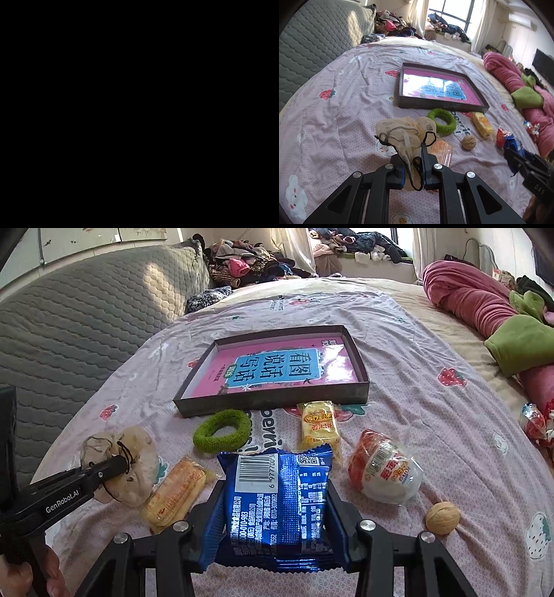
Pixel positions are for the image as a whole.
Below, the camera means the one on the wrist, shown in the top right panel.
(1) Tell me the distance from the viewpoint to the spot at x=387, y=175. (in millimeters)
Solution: About 69 millimeters
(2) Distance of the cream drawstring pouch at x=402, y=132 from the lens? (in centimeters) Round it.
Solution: About 10 centimeters
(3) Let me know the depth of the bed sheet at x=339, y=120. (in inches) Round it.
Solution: About 8 inches
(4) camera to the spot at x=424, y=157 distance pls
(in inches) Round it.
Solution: About 3 inches
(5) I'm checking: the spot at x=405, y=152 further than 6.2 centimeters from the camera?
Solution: Yes
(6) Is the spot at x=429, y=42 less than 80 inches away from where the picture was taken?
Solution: Yes
